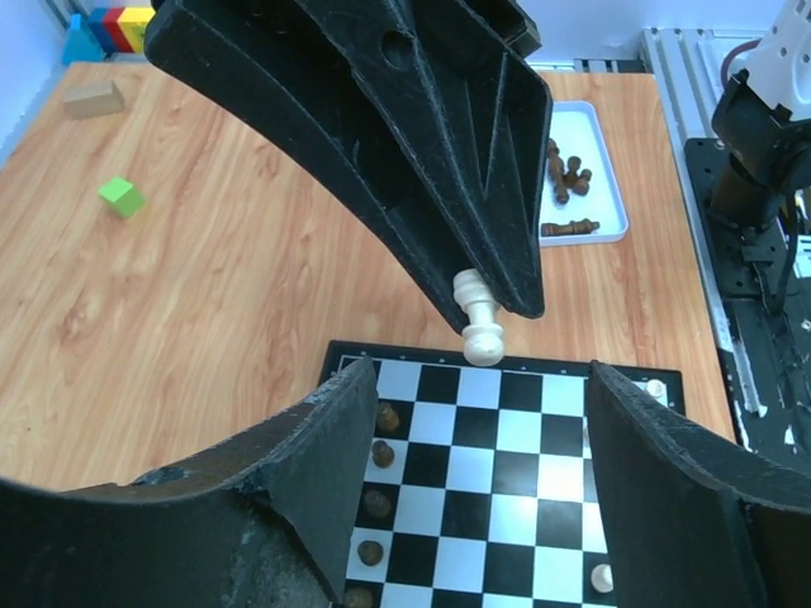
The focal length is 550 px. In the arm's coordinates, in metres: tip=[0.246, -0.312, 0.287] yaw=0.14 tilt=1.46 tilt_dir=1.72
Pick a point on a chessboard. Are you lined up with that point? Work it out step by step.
Chessboard: pixel (485, 535)
Spot straight below the gripper: (496, 543)
Error right in the image ≈ -0.007 m
Error up in the image ≈ 0.005 m
Image right, in the arm's axes = (cos(yaw), sin(yaw)) = (cos(0.14), sin(0.14)) = (0.990, 0.140)
Image up, in the arm's axes = (-sin(yaw), cos(yaw)) = (-0.140, 0.990)
Move = error right * image right + error up * image up = -0.007 * (0.990, 0.140) + 0.005 * (-0.140, 0.990) = (-0.008, 0.004) m
Target = tip + move = (0.246, -0.312) + (-0.008, 0.004) = (0.238, -0.308) m
Distance to move = sqrt((-0.008)^2 + 0.004^2) = 0.009 m
Lined up (within 0.02 m)? 0.009 < 0.02, so yes
